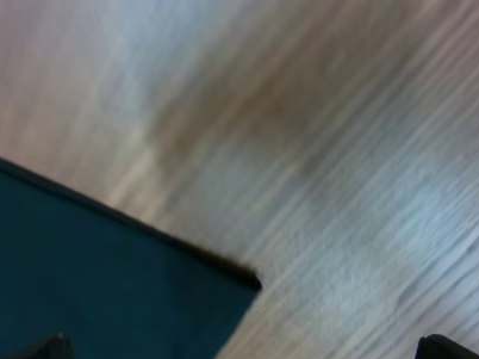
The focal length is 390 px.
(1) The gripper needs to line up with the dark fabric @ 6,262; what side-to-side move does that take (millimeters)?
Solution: My estimate is 132mm left.
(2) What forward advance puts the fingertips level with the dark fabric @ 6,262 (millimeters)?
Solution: 109mm forward.
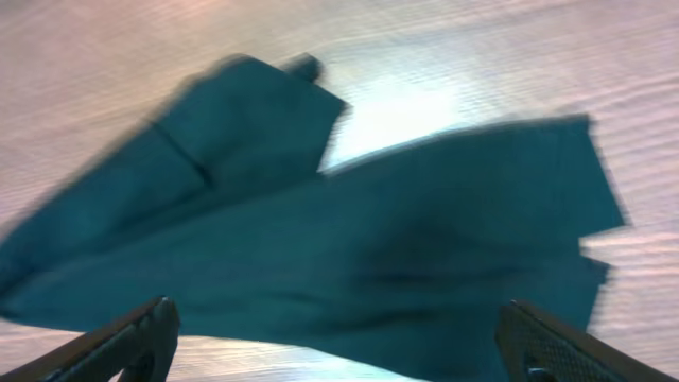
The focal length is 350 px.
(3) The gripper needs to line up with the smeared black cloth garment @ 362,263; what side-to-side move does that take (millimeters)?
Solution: My estimate is 23mm right.
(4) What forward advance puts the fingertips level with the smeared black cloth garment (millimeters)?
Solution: 189mm forward.
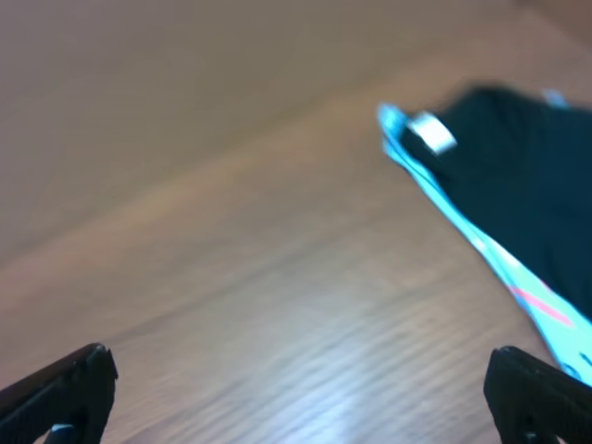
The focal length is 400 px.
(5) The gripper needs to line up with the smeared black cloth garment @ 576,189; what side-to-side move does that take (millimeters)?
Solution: My estimate is 247mm right.
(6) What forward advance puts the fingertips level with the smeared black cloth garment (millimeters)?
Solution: 266mm forward.
